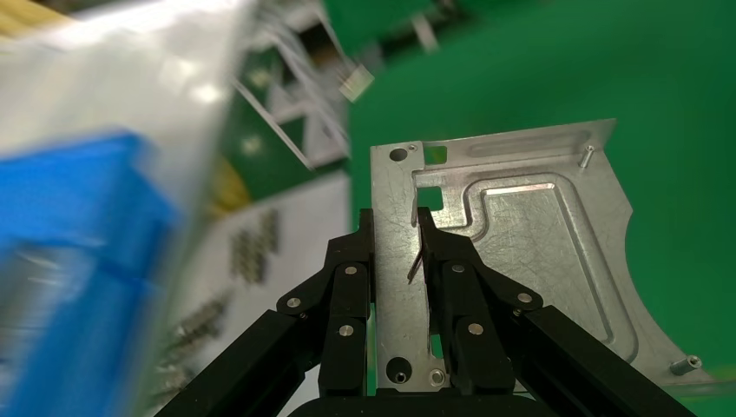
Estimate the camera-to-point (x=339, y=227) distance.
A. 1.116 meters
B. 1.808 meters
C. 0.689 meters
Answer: C. 0.689 meters
